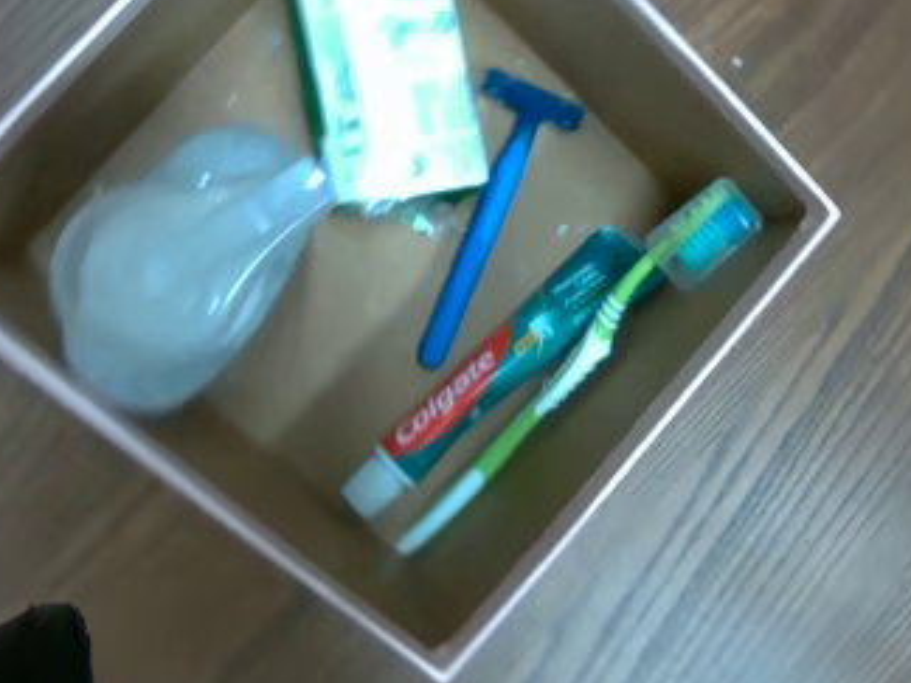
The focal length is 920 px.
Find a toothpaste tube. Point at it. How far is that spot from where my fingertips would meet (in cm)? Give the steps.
Where the fingertips would meet: pixel (537, 652), depth ≈ 9.5 cm
Toothpaste tube: pixel (532, 338), depth ≈ 34.2 cm
Forward = object depth - fingertip depth = 34.2 - 9.5 = 24.7 cm
Right of the fingertips ≈ -0.4 cm
Down from the fingertips ≈ -3.0 cm
Distance = sqrt(forward^2 + right^2 + down^2) = sqrt(24.7^2 + (-0.4)^2 + (-3.0)^2) = 24.9 cm
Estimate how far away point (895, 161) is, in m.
0.40
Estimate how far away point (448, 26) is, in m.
0.32
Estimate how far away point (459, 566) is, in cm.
30.6
